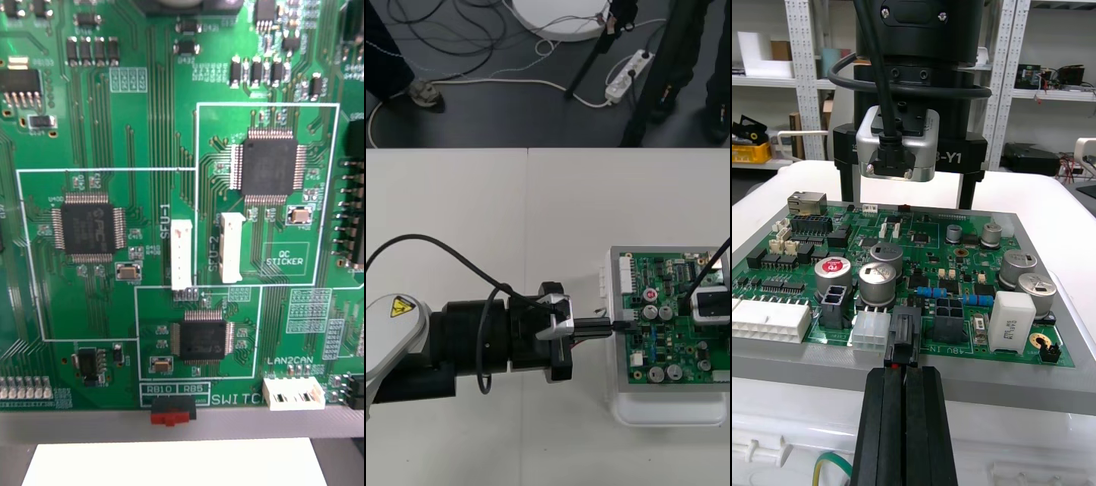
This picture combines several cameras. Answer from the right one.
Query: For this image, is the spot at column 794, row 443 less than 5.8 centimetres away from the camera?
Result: no
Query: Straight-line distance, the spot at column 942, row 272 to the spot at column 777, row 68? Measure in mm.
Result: I'd say 2622 millimetres.
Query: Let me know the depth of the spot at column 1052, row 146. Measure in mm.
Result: It's roughly 2583 millimetres from the lens.
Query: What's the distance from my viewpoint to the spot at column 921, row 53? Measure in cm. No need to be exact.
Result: 17 centimetres, roughly.
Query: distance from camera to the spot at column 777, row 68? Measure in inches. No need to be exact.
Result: That's 86 inches.
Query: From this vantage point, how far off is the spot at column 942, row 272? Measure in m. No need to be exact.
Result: It's 0.17 metres away.
